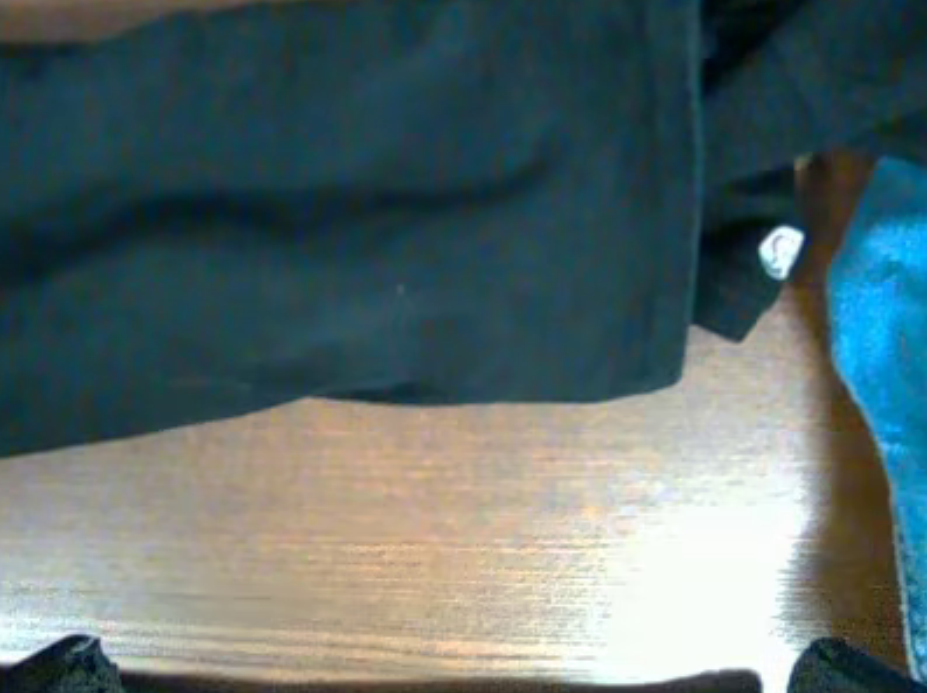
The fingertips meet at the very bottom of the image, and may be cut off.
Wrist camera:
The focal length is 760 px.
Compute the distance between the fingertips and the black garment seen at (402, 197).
17.7 centimeters.
